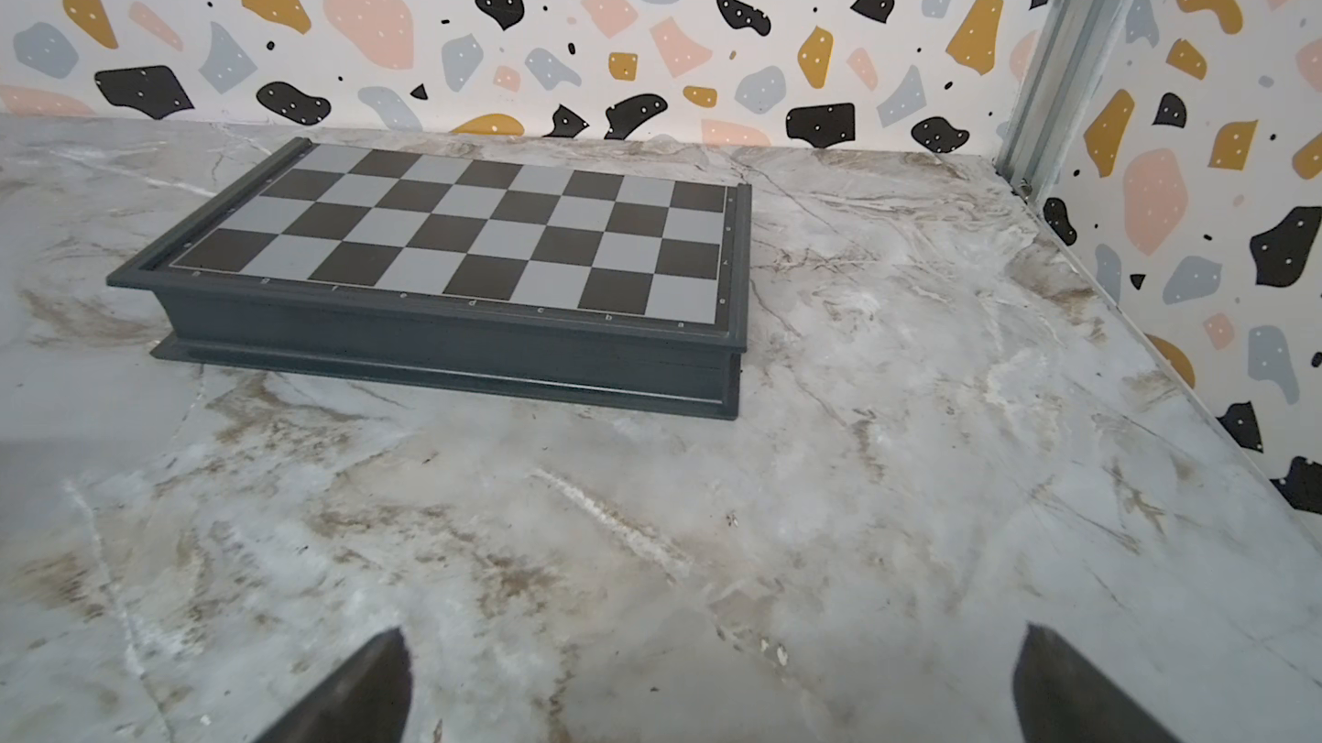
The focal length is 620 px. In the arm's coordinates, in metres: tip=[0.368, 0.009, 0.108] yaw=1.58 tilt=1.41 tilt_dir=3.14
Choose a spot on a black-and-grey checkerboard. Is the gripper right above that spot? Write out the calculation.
Black-and-grey checkerboard: pixel (431, 226)
Where the gripper would land: below the image
Gap right in the image ≈ -0.128 m
Gap up in the image ≈ 0.199 m
Image right, in the arm's axes = (cos(yaw), sin(yaw)) = (cos(1.58), sin(1.58)) = (-0.009, 1.000)
Image up, in the arm's axes = (-sin(yaw), cos(yaw)) = (-1.000, -0.009)
Move = gap right * image right + gap up * image up = -0.128 * (-0.009, 1.000) + 0.199 * (-1.000, -0.009) = (-0.198, -0.130) m
New position = tip + move = (0.368, 0.009) + (-0.198, -0.130) = (0.170, -0.121) m
Length of the move = sqrt((-0.198)^2 + (-0.130)^2) = 0.237 m
Lined up (within 0.02 m)? 0.237 >= 0.02, so no
